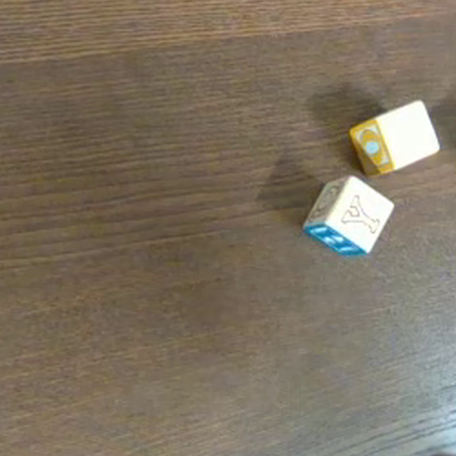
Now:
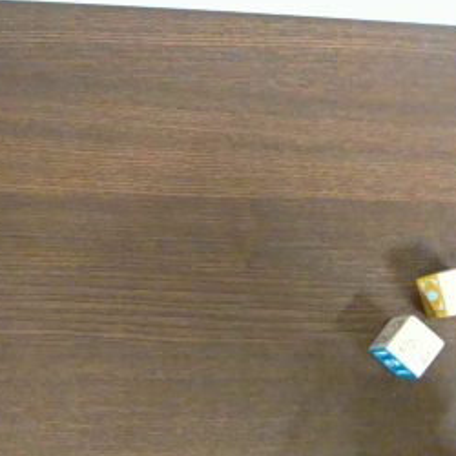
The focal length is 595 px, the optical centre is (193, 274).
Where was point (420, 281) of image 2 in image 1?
[355, 132]
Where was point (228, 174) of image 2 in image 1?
[87, 22]
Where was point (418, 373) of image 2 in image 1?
[367, 246]
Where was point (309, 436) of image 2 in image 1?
[245, 347]
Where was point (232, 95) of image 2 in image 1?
out of view
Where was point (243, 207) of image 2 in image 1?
[115, 65]
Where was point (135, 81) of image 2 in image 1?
out of view
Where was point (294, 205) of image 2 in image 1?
[183, 54]
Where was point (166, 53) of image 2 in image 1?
out of view
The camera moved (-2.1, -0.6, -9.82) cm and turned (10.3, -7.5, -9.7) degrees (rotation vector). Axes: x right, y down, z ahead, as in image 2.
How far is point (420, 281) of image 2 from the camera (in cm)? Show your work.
Match in image 1: (355, 132)
Lens distortion: small
Corrected for the turn = (355, 132) rotated by (-10.3, 7.5, 9.7) degrees = (451, 274)
Disparity in x = 451 − 420 = 31 px
Pixels from centre = 451 − 193 = 258 px
Depth = (focal length × move right − pixels from centre × move ahead) ÷ disparity = (595 × (-2.1) − 258 × (-9.82)) ÷ 31 = (-1249.5 − (-2533.56)) ÷ 31 = 1284.06 ÷ 31 = 41.4 cm
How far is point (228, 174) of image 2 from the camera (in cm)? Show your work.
Match in image 1: (87, 22)
Lens distortion: small
Corrected for the turn = (87, 22) rotated by (-10.3, 7.5, 9.7) degrees = (202, 135)
Disparity in y = 135 − 174 = -39 px
Pixels from centre = 135 − 274 = -139 px
Depth = (focal length × move down − pixels from centre × move ahead) ÷ disparity = (595 × (-0.6) − (-139) × (-9.82)) ÷ (-39) = (-357 − 1364.98) ÷ (-39) = -1721.98 ÷ (-39) = 44.2 cm
